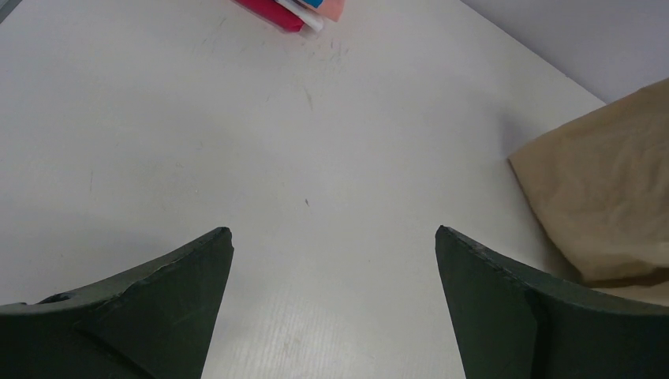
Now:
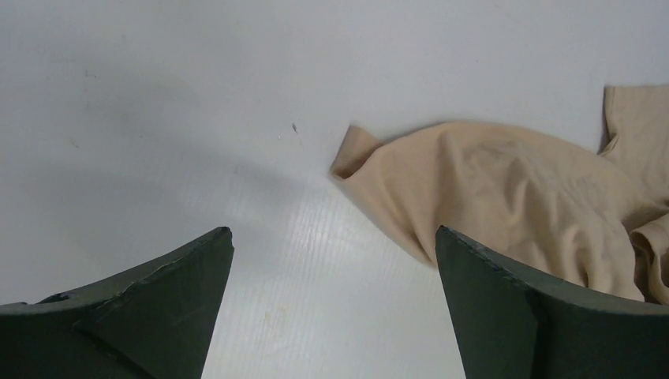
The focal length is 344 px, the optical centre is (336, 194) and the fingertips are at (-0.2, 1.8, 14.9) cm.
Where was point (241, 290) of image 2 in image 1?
[265, 322]
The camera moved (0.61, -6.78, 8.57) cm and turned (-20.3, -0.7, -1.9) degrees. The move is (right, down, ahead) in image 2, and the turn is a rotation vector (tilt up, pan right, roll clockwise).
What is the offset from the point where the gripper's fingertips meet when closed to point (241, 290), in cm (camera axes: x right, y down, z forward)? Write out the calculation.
Match in image 1: (265, 322)
Lens distortion: small
Corrected for the turn = (265, 322) rotated by (20.3, 0.7, 1.9) degrees = (272, 192)
Disparity in y = 192 - 290 = -98 px
Pixels from centre = 192 - 194 = -2 px
Depth = (focal length × move down - pixels from centre × move ahead) / disparity = (344 × (-6.78) - (-2) × 8.57) / (-98) = (-2332.32 - (-17.14)) / (-98) = -2315.18 / (-98) = 23.6 cm
Right of the camera = (x - centre x) × depth / focal length = (241 - 336) × 23.6 / 344 = -6.5 cm
Down from the camera = (y - centre y) × depth / focal length = (290 - 194) × 23.6 / 344 = 6.6 cm
Offset = (right, down, depth) - fingertips = (-6.5, 6.6, 23.6) - (-0.2, 1.8, 14.9) = (-6.3, 4.8, 8.7) cm
If I closed now, would that point be between the fingertips? no
